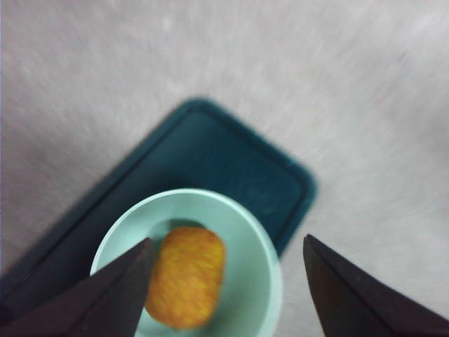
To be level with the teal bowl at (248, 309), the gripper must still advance 7.6 centimeters.
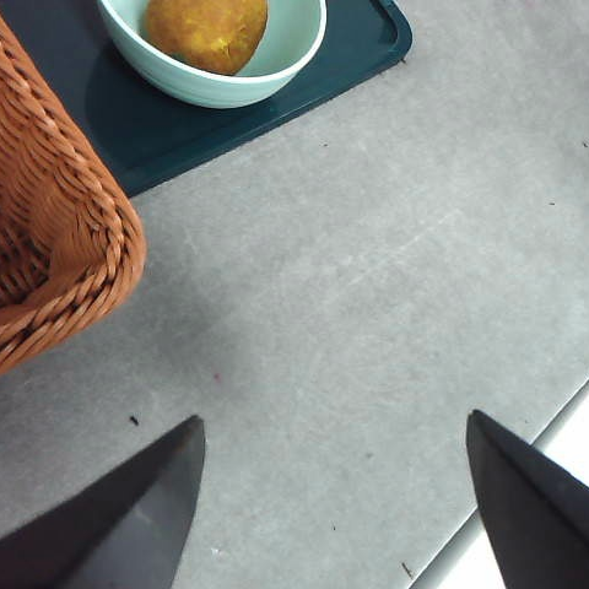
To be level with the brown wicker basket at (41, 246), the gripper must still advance 14.4 centimeters.
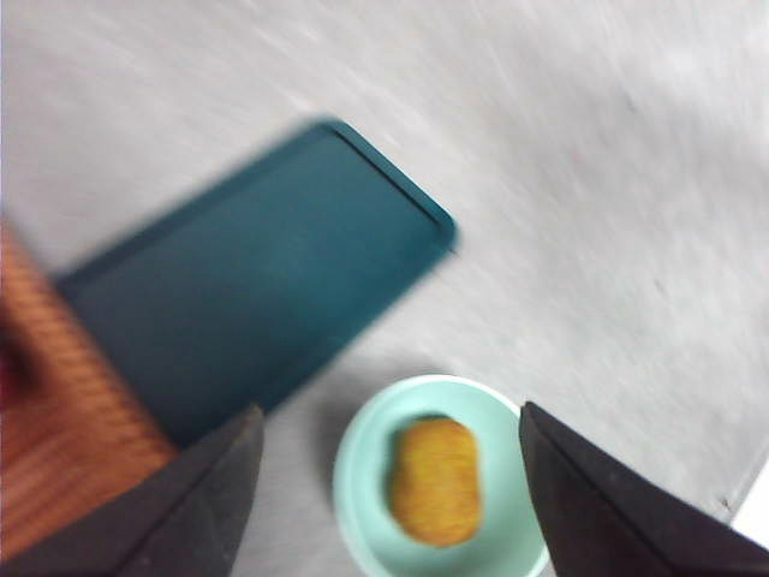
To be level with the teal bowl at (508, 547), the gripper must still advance 13.3 centimeters.
